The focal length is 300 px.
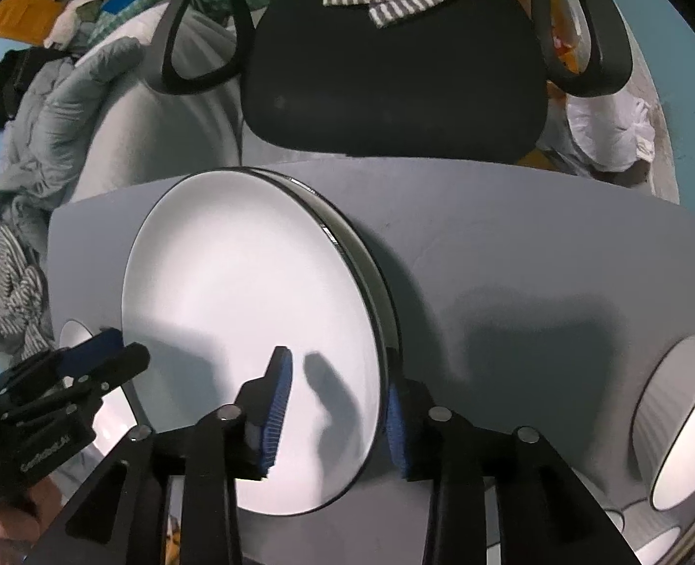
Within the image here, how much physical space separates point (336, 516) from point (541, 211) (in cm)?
23.3

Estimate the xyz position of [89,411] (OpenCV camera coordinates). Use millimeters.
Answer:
(-123, 62, 95)

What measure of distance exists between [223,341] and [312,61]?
15.91 inches

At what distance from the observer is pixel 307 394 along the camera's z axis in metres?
0.14

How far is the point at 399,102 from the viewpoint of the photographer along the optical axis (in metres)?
0.34

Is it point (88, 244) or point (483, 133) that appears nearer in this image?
point (88, 244)

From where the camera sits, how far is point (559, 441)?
127 mm

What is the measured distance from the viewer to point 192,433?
64 millimetres

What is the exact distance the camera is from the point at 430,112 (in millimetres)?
329

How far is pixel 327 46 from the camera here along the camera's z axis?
34.5 centimetres

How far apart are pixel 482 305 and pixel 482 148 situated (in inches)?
11.45

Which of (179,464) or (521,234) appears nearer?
(179,464)

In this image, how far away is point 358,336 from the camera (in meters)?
0.12

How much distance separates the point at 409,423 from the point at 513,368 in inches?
3.50

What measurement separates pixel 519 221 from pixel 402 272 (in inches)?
2.48

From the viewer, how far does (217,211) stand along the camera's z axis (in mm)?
131

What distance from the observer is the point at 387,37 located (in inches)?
12.67

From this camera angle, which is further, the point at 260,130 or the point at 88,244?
the point at 260,130

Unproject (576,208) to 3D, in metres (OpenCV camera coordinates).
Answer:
(0.114, -0.036, 0.115)

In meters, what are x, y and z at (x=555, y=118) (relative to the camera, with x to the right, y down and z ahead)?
(0.411, -0.316, 0.423)

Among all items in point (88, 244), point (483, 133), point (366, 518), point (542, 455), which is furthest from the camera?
point (483, 133)

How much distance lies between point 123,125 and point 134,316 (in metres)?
0.69

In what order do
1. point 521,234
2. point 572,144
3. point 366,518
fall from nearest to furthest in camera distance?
point 521,234
point 366,518
point 572,144
